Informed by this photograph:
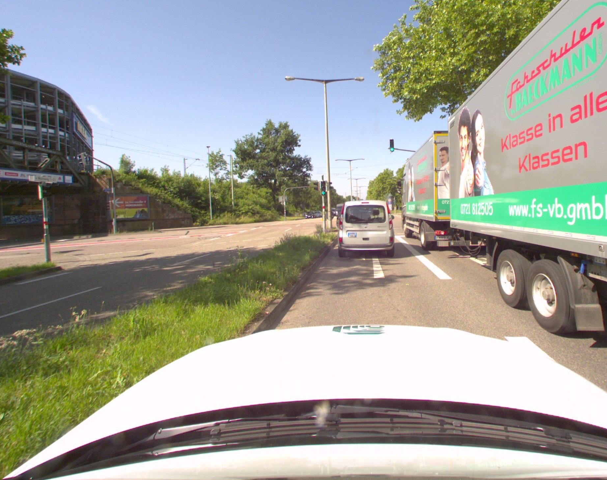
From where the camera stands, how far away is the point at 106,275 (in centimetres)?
1041

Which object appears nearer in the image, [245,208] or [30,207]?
[30,207]

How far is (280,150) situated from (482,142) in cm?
6380

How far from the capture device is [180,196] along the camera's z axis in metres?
44.4

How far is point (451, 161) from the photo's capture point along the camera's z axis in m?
6.83

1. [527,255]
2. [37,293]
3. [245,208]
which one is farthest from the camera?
[245,208]

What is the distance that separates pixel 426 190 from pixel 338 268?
11.1 feet

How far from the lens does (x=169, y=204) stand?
1634 inches

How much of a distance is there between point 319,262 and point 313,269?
112 cm

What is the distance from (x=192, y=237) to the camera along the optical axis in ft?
81.9

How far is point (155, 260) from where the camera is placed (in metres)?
12.8

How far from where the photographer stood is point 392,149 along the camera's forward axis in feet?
66.3

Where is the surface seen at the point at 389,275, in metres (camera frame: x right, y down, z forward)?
(1.95, 0.78, 7.06)

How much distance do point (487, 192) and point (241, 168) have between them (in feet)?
225

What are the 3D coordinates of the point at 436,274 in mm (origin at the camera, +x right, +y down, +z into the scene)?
(3032, 777, 6985)

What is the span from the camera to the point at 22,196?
3647cm

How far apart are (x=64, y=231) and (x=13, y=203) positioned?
15.5 feet

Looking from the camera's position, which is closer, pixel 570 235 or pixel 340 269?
pixel 570 235

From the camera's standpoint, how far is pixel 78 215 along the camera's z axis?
38.3m

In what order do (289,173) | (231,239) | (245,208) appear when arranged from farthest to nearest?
(289,173) → (245,208) → (231,239)

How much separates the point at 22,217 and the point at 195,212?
51.2ft

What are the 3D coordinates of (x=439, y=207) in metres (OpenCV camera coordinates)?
(3.98, -0.90, 8.82)
